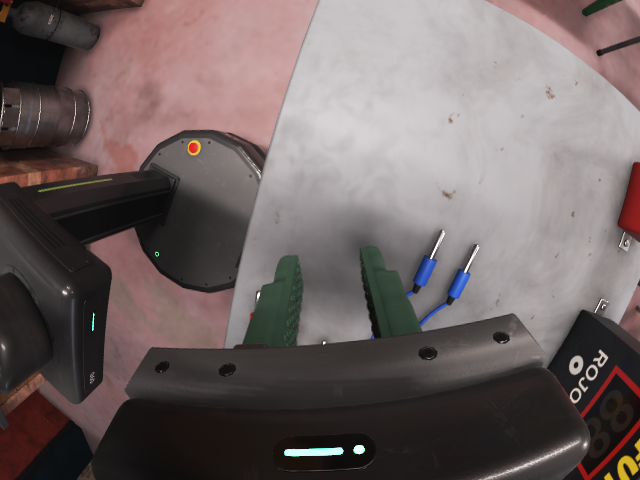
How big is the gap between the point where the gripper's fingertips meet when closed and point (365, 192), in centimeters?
12.7

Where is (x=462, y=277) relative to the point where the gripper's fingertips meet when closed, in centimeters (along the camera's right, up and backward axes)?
(13.3, -2.2, -10.4)

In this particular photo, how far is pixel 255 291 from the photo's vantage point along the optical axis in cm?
30.7

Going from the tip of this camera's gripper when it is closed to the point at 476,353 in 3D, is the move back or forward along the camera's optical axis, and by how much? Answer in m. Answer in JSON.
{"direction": "back", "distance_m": 0.101}

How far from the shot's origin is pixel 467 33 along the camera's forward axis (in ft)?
0.71

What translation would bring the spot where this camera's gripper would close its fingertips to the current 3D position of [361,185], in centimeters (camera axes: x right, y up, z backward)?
(3.2, 6.5, -10.5)

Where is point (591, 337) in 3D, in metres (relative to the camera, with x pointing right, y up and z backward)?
(0.326, -0.117, -0.238)

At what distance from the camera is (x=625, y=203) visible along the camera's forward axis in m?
0.23

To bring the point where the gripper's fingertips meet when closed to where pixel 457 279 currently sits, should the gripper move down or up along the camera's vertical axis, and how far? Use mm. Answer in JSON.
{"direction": "down", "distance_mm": 24}

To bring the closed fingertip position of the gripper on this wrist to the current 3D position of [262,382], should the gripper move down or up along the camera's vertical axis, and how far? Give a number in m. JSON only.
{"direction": "down", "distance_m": 0.019}

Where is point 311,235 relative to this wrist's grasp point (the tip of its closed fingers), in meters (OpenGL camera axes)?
(-0.014, 0.019, -0.122)

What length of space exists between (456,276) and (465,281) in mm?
11

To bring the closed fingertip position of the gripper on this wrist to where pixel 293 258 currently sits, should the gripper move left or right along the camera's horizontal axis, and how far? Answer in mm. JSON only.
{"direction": "left", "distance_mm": 20}

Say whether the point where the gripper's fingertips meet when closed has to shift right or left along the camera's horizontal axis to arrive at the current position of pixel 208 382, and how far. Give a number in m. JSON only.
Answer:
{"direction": "left", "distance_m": 0.034}

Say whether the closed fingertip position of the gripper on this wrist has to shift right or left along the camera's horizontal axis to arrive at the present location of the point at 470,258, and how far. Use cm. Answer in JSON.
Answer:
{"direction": "right", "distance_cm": 14.1}

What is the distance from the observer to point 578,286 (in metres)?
0.27

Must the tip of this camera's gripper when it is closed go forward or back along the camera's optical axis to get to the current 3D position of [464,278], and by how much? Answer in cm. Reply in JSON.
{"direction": "forward", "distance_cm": 10.3}

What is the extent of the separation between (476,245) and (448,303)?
65 millimetres

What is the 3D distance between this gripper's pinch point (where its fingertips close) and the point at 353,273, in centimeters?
13.2

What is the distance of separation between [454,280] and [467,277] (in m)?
0.01
